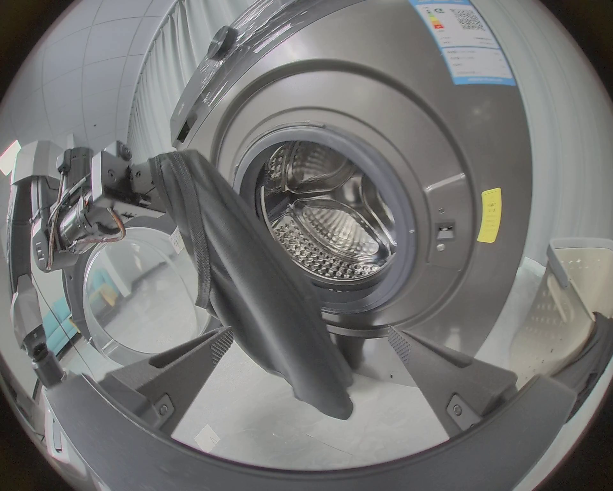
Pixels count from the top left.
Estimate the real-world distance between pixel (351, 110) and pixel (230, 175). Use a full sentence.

The segment joining pixel (351, 110) and pixel (230, 175) has a length of 9.3 inches.

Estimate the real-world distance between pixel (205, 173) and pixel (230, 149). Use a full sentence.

The segment joining pixel (205, 173) and pixel (230, 149) has a length of 6.2 inches.

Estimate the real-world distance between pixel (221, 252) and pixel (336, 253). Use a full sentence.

The segment joining pixel (221, 252) and pixel (336, 253) has a length of 19.3 inches.

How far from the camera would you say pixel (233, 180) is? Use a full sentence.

Looking through the camera, pixel (233, 180) is about 10.9 inches away.

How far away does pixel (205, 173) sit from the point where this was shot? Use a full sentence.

Pixel (205, 173) lies at roughly 5.2 inches from the camera.

